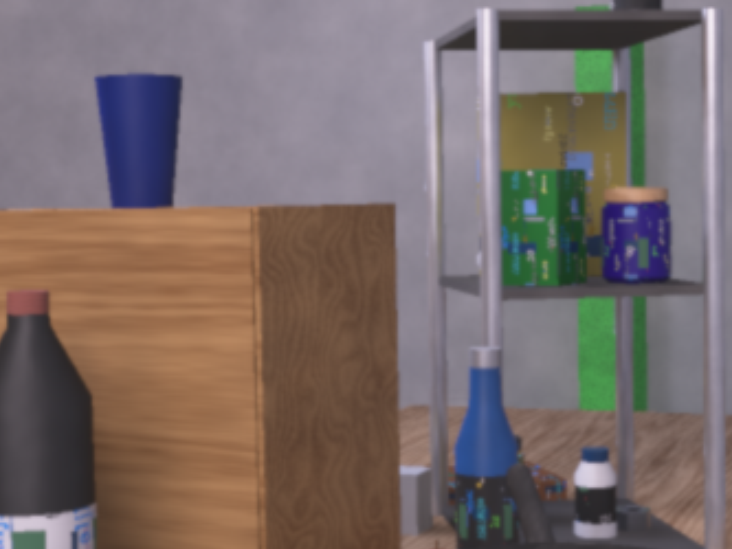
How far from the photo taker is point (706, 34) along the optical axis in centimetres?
149.1

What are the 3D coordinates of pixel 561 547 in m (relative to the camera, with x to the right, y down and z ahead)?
(0.146, 0.204, 1.129)

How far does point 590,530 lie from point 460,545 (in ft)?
0.775

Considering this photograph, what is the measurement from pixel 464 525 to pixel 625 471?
1.475 feet

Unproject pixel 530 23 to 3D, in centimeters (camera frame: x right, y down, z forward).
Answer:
(16.3, -24.8, 149.9)

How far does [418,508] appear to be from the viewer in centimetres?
168.4

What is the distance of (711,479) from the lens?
1.512 metres

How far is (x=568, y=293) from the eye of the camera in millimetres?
1492

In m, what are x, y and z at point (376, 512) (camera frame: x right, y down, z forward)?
(0.010, 0.208, 1.326)

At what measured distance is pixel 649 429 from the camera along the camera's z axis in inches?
94.65

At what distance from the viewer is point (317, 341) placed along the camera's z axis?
124.0cm

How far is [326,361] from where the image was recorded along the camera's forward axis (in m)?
1.252

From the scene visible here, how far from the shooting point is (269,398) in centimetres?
118.0

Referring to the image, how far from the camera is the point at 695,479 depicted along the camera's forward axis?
197.3cm
